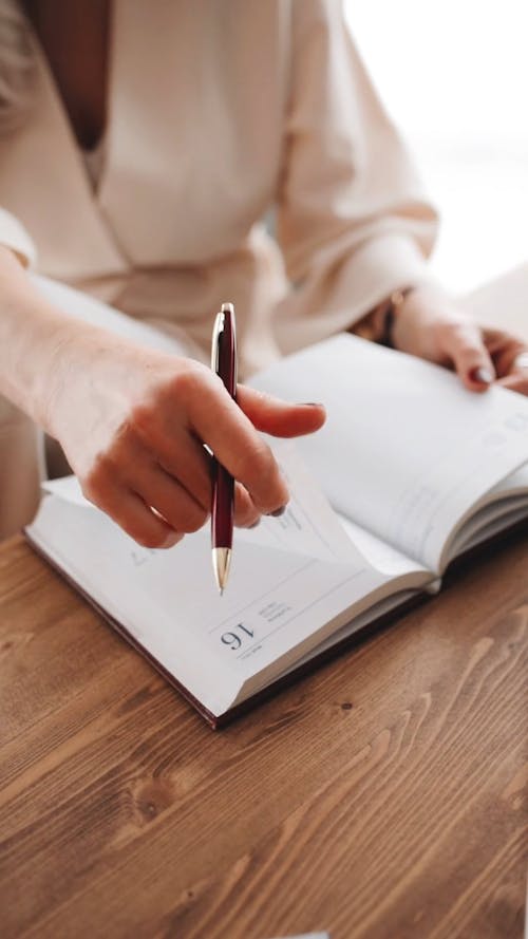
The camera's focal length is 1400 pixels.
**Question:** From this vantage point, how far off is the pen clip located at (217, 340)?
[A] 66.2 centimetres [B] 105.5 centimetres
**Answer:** A

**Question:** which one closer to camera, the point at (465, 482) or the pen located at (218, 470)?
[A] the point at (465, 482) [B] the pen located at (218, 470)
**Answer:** B

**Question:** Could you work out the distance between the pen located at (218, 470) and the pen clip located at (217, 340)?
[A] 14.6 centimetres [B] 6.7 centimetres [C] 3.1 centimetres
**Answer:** B

